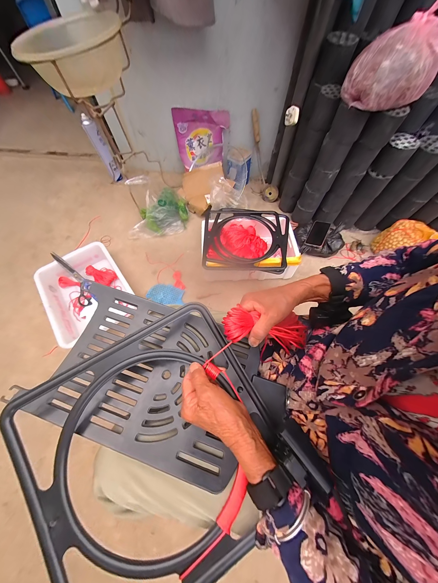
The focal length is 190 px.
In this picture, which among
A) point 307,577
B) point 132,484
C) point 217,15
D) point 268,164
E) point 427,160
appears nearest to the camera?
point 307,577

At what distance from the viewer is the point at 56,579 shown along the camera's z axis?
0.743 feet

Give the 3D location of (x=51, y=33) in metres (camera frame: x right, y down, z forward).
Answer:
(-0.699, -1.077, 0.790)

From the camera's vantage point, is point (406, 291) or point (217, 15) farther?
point (217, 15)

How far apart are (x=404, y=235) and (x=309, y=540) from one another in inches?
43.19

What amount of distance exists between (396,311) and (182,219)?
100.0cm

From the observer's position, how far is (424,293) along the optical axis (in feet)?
0.633

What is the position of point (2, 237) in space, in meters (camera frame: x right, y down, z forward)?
(-1.167, -0.292, 1.024)

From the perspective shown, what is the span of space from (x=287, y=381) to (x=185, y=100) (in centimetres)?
132.9

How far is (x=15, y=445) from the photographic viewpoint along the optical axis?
25.3cm

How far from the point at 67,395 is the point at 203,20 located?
126.8 centimetres

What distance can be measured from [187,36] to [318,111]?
1.850 ft

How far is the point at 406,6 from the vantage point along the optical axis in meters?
0.591

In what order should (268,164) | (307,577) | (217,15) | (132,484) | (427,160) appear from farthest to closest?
(268,164), (217,15), (427,160), (132,484), (307,577)

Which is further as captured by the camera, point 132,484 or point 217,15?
point 217,15

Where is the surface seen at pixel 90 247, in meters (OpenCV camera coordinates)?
(-0.608, -0.208, 0.899)

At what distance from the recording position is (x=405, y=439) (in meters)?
0.157

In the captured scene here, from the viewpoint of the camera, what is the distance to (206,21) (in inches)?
27.94

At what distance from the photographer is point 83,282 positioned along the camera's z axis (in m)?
0.853

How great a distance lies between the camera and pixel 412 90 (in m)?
0.540

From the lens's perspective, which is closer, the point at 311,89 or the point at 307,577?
the point at 307,577

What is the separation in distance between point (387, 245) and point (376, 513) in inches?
40.97

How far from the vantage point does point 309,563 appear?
0.605 feet
